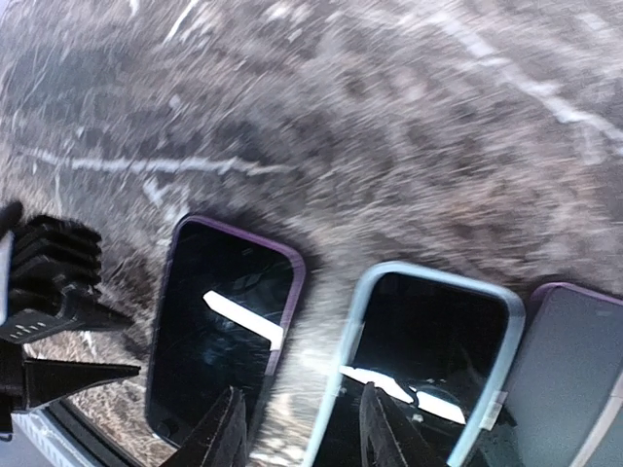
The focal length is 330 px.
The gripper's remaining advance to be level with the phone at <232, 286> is 7.5 centimeters.
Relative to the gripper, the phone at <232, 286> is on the left.
